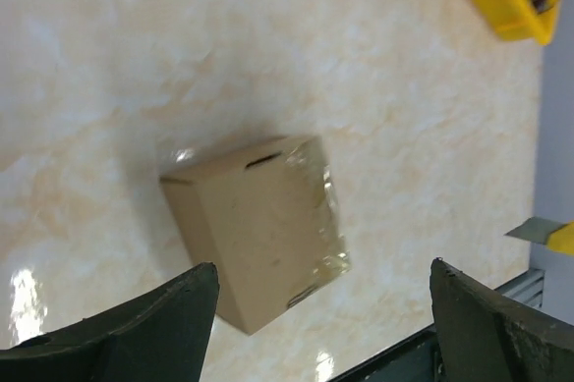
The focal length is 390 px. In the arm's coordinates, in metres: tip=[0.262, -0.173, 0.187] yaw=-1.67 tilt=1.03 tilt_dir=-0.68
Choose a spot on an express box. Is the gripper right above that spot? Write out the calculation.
Express box: pixel (258, 232)
Where the gripper would land: (165, 236)
Error right in the image ≈ 0.039 m
Error up in the image ≈ 0.005 m
Image right, in the arm's axes = (cos(yaw), sin(yaw)) = (cos(-1.67), sin(-1.67)) = (-0.099, -0.995)
Image up, in the arm's axes = (-sin(yaw), cos(yaw)) = (0.995, -0.099)
Move = error right × image right + error up × image up = 0.039 × (-0.099, -0.995) + 0.005 × (0.995, -0.099) = (0.001, -0.039) m
Target = tip + move = (0.262, -0.173) + (0.001, -0.039) = (0.263, -0.212) m
Length of the move = √(0.001² + (-0.039)²) = 0.039 m
Lined up (within 0.02 m)? 0.039 ≥ 0.02, so no
